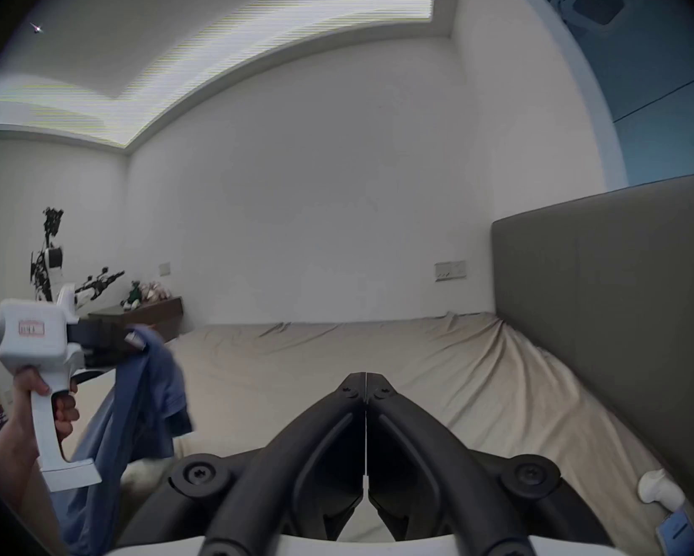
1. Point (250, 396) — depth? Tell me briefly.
Approximately 0.692 metres.
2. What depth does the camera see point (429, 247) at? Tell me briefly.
I'd say 1.257 metres.
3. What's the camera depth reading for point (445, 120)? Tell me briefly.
Maybe 1.122 metres.
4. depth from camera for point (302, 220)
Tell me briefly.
About 1.397 metres from the camera.
